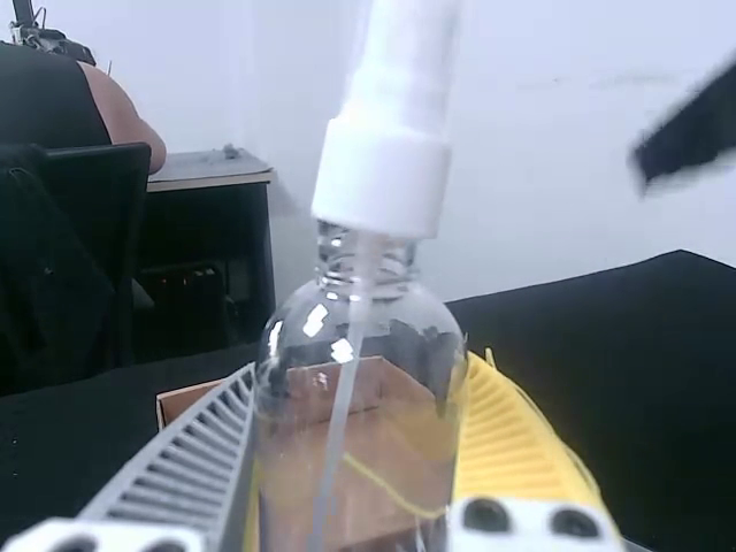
**Question:** Give me the depth of the point at (476,389). [millimetres]
**Answer:** 146

**Question:** Where along the depth axis is the bottle near (351,460), counting from the camera? [millimetres]
**Answer:** 122

**Question:** So is the plain white wall near (574,137) further from the camera than 510mm, would you say? Yes or no?
**Answer:** Yes.

**Question:** Measured from the camera, is the point at (168,246) farther than the point at (125,193)? Yes or no?
**Answer:** Yes.

